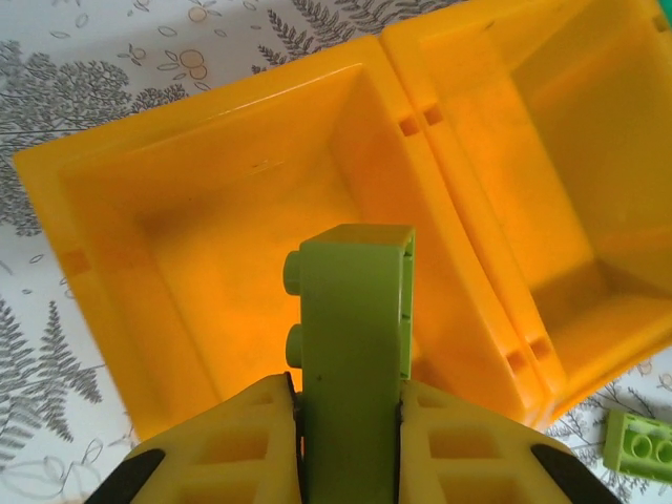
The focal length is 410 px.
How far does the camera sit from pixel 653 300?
0.206 m

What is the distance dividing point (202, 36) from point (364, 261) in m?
0.189

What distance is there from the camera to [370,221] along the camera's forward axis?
0.665 feet

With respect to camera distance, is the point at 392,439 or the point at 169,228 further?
the point at 169,228

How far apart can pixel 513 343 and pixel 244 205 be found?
0.134 metres

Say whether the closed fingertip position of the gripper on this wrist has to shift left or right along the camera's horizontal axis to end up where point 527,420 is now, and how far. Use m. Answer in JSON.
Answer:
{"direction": "right", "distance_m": 0.064}

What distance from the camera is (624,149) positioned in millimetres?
191

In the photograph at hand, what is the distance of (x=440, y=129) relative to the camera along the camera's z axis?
14.2 cm

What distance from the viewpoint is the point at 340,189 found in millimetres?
209

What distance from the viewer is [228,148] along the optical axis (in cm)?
15.7

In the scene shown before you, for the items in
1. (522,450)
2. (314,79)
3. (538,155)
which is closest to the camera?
(522,450)

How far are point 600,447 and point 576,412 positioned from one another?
0.081 ft

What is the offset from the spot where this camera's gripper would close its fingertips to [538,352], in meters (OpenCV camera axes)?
(0.066, 0.000, 0.046)

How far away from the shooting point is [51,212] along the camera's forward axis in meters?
0.114

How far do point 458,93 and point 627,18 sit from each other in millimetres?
79

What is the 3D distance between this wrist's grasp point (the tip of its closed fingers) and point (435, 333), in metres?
0.097

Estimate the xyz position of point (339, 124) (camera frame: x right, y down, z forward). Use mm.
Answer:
(0, -58, 183)

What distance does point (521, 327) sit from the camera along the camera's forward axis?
0.457 ft

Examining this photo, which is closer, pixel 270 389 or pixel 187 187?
pixel 270 389

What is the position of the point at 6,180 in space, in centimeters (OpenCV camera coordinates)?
(-15.0, -3.3, 18.3)

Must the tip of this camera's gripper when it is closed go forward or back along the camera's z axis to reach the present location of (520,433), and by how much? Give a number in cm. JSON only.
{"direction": "back", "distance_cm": 2.7}

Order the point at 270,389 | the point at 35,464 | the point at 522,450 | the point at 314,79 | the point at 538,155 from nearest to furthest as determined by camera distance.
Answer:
the point at 522,450
the point at 270,389
the point at 314,79
the point at 35,464
the point at 538,155

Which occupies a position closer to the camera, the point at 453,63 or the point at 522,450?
the point at 522,450

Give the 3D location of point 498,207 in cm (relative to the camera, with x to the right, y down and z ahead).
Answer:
(8.8, -2.5, 22.7)

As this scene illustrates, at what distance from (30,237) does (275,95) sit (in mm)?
136

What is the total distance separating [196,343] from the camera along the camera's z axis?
189mm

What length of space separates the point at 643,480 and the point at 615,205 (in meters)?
0.159
